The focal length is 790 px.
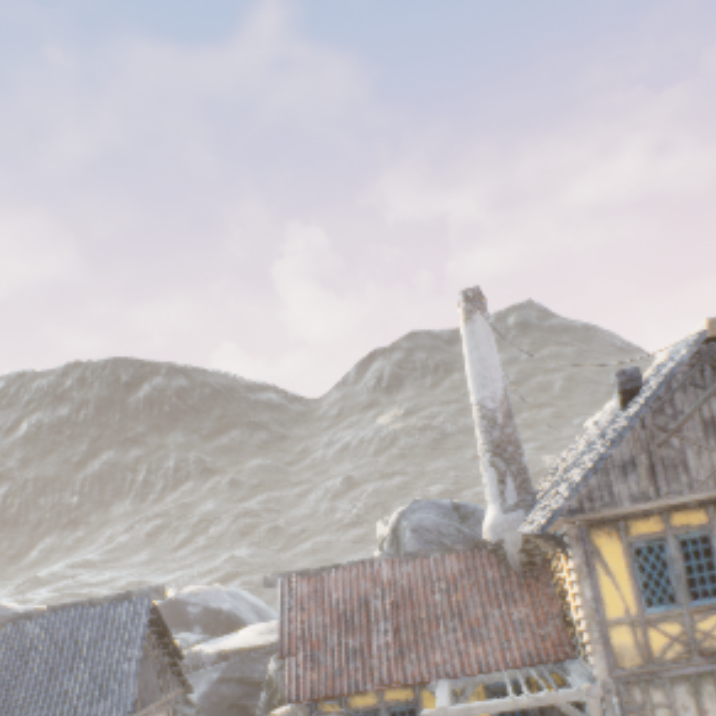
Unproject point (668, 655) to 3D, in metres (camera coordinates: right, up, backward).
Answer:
(5.65, -5.53, -13.84)

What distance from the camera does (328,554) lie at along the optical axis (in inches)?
2800

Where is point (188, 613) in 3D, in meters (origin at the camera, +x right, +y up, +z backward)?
(-9.18, -14.08, -40.35)

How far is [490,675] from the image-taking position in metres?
16.7

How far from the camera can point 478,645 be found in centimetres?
1723

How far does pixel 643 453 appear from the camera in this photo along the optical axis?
1447 cm

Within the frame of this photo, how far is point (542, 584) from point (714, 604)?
16.1ft

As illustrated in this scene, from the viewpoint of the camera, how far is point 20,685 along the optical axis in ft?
59.4

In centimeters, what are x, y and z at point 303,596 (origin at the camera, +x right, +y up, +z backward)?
(-140, -627, -1939)

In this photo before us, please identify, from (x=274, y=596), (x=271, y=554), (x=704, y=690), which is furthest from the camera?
(x=271, y=554)

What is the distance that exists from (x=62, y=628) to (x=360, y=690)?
26.6ft

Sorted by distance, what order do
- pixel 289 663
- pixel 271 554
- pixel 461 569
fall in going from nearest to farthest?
pixel 289 663 → pixel 461 569 → pixel 271 554

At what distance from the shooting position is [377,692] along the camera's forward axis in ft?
56.3

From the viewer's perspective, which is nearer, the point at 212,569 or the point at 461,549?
the point at 461,549

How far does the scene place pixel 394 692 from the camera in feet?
56.2

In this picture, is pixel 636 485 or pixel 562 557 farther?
pixel 562 557

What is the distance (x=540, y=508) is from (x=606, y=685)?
4.47 meters

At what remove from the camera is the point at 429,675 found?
1679 cm

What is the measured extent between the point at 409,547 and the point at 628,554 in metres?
12.9

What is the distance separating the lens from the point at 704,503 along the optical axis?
14343 millimetres

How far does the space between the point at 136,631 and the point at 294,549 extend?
187 feet

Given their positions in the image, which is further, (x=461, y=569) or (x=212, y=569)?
(x=212, y=569)

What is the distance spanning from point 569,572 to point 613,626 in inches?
56.2
